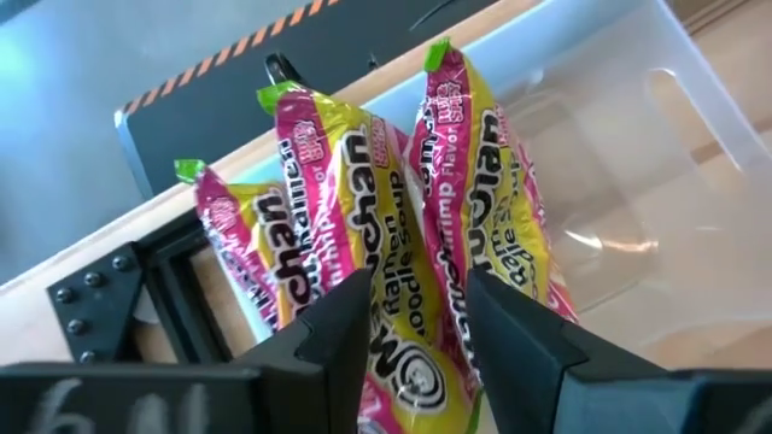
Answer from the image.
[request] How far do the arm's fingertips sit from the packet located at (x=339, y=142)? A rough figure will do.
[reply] ~53 millimetres
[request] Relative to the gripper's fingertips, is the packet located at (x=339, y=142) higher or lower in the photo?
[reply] higher
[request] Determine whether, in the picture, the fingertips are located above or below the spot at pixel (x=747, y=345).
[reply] above
